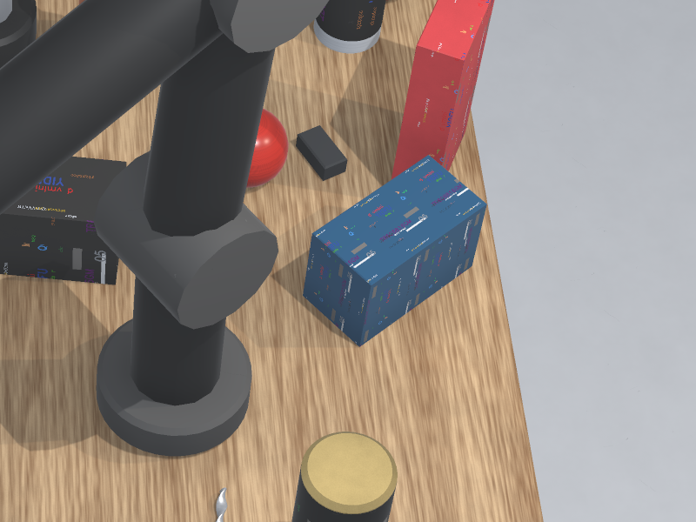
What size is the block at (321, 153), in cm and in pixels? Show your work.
Real size ~ 4.6 cm
Edge pixels: (304, 131), (338, 174)
Apparent size = sqrt((338 - 304)**2 + (174 - 131)**2) = 55 px
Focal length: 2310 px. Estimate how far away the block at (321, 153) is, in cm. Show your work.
Distance = focal length * real size / apparent size = 2310 * 4.6 / 55 = 193.2 cm
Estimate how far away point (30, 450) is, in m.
1.693
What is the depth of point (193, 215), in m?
1.523
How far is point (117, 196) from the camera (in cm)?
156.5
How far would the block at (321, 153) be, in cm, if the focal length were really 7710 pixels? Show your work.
Distance = focal length * real size / apparent size = 7710 * 4.6 / 55 = 644.8 cm
